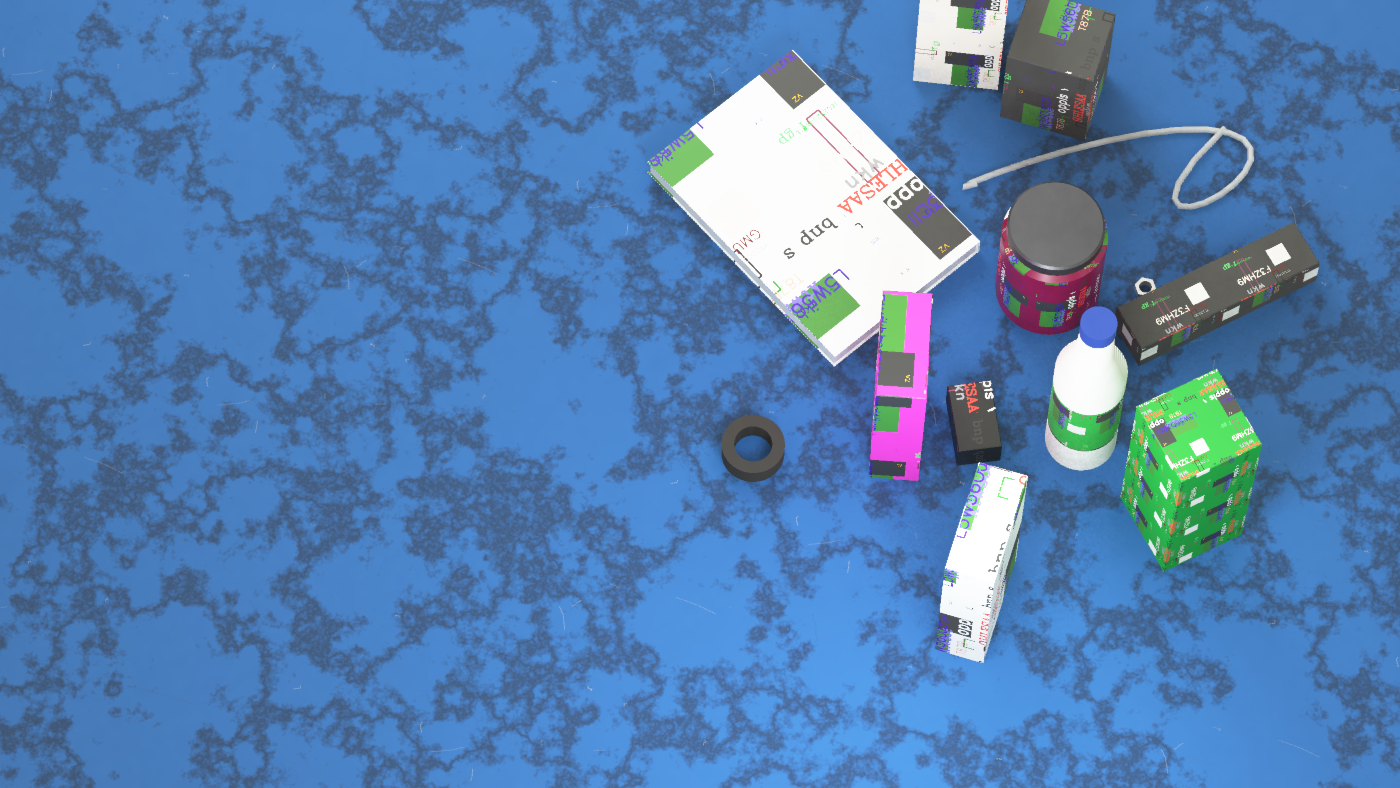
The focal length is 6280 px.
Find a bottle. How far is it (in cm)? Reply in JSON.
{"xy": [1087, 394], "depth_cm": 514.0}
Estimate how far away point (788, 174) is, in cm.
536.1
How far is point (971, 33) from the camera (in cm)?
532.8
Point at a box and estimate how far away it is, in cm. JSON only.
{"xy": [973, 423], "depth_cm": 525.6}
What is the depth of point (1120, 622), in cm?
521.8
